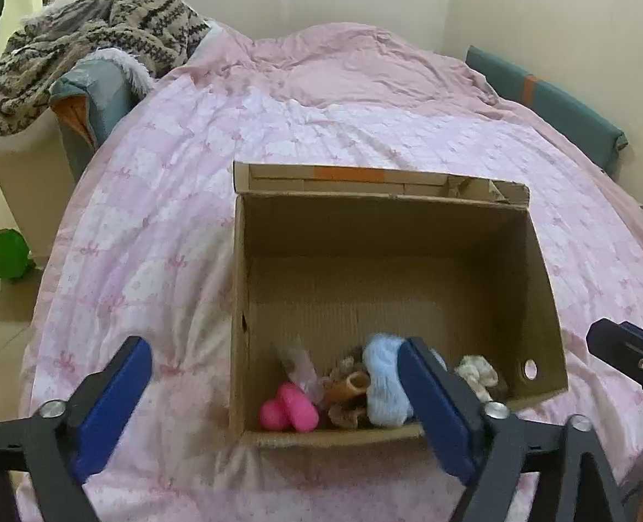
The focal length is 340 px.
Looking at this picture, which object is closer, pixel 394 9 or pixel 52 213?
pixel 52 213

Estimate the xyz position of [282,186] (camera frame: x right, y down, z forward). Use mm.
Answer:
(-50, -98, 432)

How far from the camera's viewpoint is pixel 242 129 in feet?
2.078

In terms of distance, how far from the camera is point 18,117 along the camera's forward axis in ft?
1.501

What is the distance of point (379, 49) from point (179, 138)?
45.28 inches

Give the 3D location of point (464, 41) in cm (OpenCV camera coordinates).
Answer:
(82.8, -115.8, 143.5)

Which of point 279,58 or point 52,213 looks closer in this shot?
point 52,213

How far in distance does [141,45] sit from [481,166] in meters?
0.784

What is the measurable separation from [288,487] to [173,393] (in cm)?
13.1

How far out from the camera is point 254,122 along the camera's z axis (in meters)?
0.683

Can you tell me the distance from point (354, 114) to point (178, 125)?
1.581 ft

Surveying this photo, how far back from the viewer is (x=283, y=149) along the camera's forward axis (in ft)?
2.022

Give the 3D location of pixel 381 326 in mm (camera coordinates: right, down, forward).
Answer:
(61, 66, 334)

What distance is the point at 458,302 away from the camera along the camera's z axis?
358 mm

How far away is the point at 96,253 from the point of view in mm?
320

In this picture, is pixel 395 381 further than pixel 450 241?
No

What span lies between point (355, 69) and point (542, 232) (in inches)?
39.35

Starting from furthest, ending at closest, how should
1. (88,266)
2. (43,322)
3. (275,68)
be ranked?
(275,68) → (88,266) → (43,322)

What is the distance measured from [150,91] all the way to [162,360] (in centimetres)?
57.0

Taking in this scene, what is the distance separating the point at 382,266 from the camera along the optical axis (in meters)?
0.363

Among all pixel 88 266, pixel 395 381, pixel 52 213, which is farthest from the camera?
pixel 52 213

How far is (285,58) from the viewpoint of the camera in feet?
3.990

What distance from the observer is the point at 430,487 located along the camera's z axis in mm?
241
